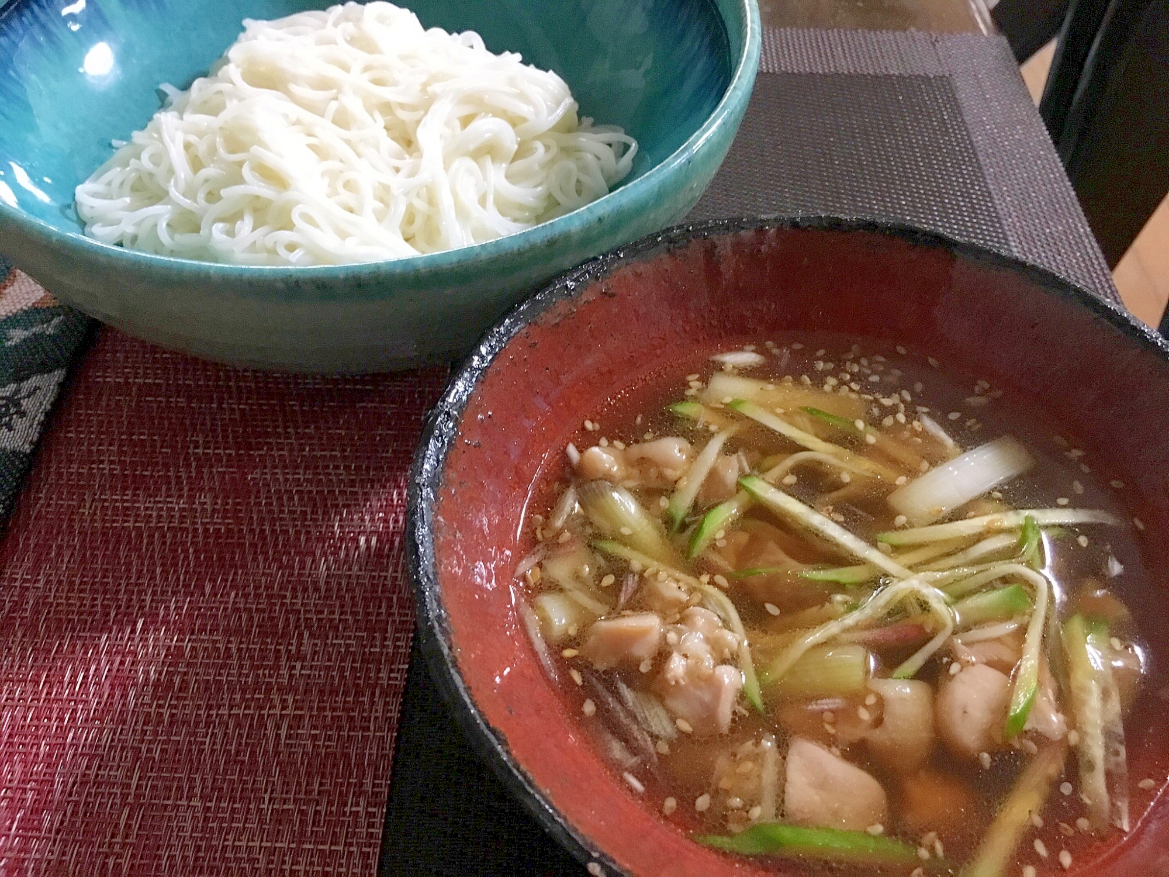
Question: Could you tell me whether the white onion slice at x=960, y=480 would fit into a gap 0.02 m wide? Format: JSON
Answer: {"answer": true}

Question: how long is the white onion slice at x=960, y=480
[metres] No need to be exact. Format: JSON
Answer: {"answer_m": 0.03}

Question: From this vantage point, how far off is the chicken meat piece at x=700, y=672 (metres)? No need to be exact. Format: JSON
Answer: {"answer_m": 0.22}

